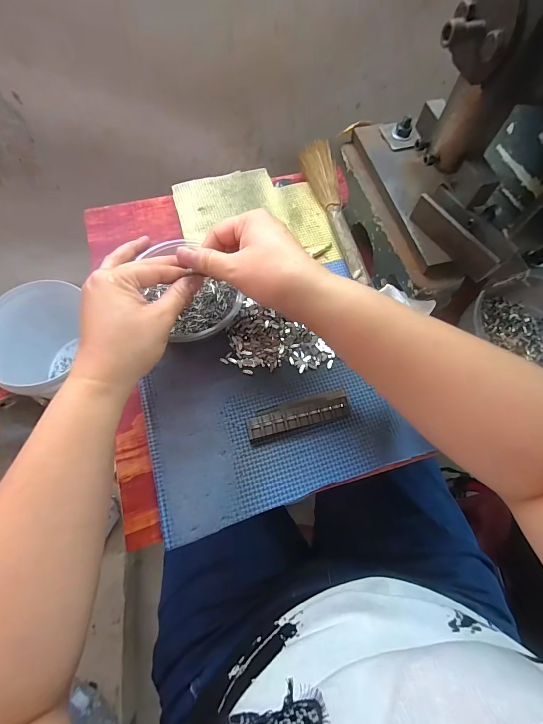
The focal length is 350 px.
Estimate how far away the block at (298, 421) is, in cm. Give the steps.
Opposite edges: (246, 432), (348, 400)
Real size across the view ≈ 10.1 cm
Size in pixels = √((348 - 246)² + (432 - 400)²) = 107 px
Depth = focal length · real size / size in pixels = 350 · 10.1 / 107 = 33.0 cm
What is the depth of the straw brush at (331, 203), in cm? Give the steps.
Opposite edges: (312, 142), (359, 282)
Real size across the view ≈ 18.1 cm
Size in pixels = √((359 - 312)² + (282 - 142)²) = 148 px
Depth = focal length · real size / size in pixels = 350 · 18.1 / 148 = 42.8 cm
